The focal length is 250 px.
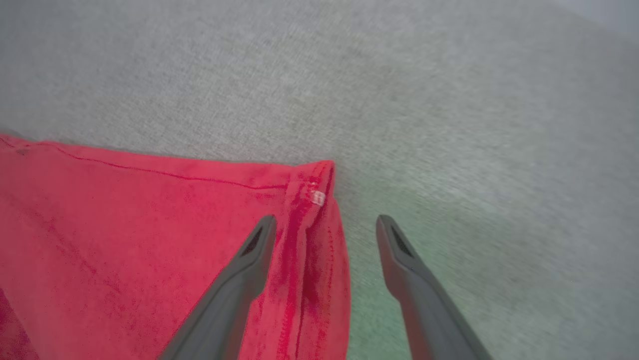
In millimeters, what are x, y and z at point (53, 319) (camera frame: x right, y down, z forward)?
(-139, 75, 122)

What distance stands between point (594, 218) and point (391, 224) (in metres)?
0.142

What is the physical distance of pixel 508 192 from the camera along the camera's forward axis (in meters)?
0.141

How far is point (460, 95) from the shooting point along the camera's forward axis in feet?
0.496

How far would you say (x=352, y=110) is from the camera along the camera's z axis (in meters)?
0.148

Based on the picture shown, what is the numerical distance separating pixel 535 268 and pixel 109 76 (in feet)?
0.938

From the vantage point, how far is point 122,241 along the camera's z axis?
133 millimetres

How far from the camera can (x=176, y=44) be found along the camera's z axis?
160mm

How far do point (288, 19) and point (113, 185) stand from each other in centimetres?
14.9

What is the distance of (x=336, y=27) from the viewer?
16.0 cm

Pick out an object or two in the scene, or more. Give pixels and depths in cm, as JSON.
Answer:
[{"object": "small white tag", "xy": [317, 198], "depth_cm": 12.7}, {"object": "garment", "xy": [150, 240], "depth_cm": 13.3}]

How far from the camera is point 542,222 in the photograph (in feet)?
0.453

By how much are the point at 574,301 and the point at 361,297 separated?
0.122m

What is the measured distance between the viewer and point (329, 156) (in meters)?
0.143

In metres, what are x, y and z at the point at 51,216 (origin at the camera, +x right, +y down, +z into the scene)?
(-0.153, 0.022, 0.136)
